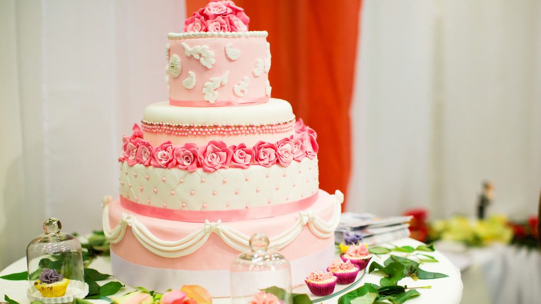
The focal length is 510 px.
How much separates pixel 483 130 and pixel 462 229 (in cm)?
79

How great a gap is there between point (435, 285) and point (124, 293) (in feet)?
4.30

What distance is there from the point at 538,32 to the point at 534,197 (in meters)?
1.20

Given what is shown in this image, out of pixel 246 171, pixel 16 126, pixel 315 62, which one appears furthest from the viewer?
pixel 315 62

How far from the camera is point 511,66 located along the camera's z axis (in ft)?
12.3

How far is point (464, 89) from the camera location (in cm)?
387

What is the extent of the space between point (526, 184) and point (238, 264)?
2.86 metres

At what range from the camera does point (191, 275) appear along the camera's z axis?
6.73 feet

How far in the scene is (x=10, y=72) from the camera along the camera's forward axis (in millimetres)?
2625

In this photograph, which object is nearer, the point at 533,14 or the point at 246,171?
the point at 246,171

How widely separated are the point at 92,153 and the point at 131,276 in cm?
107

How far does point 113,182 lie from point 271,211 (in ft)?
4.49

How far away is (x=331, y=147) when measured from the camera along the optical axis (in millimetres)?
3623

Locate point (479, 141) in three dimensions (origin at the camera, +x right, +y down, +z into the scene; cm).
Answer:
(161, -8, 389)

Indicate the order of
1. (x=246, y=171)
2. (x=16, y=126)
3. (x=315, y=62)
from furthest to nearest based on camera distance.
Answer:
1. (x=315, y=62)
2. (x=16, y=126)
3. (x=246, y=171)

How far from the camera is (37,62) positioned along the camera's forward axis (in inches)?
108

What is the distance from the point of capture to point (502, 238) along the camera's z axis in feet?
11.8

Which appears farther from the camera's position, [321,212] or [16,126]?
[16,126]

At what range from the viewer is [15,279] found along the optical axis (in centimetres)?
229

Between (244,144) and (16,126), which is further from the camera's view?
(16,126)

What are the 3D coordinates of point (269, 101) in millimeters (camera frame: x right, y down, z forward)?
(-4, -239, 2404)

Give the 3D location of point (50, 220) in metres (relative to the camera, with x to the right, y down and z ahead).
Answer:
(-0.90, 0.28, 2.08)

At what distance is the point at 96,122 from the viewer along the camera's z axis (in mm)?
2979
